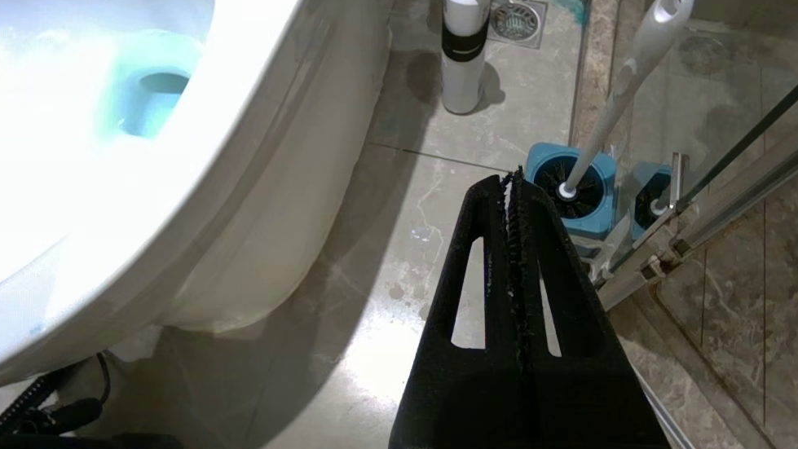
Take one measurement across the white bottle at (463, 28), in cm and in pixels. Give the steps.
True size ≈ 5.4 cm
Opposite edges: (442, 26), (485, 31)
Size in pixels = √((485 − 442)² + (31 − 26)²) = 43 px
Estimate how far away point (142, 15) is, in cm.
51.1
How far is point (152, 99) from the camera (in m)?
0.56
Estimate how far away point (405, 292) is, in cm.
70.1
